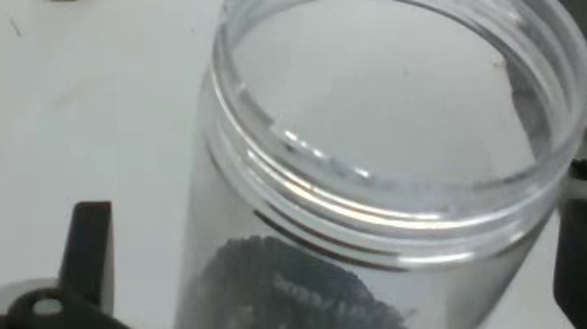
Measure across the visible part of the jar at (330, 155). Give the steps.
Actual size ≈ 5.9 cm
Edges: (197, 120), (550, 214)
Size in pixels = sqrt((550 - 197)^2 + (214 - 120)^2) = 365 px
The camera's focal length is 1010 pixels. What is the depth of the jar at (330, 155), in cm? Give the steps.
Depth = focal length * actual size / size in pixels = 1010 * 5.9 / 365 = 16.3 cm
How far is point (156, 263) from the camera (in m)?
0.342
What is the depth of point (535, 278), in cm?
35.0
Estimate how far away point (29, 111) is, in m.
0.383
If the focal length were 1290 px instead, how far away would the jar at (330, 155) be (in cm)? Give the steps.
Depth = focal length * actual size / size in pixels = 1290 * 5.9 / 365 = 20.9 cm
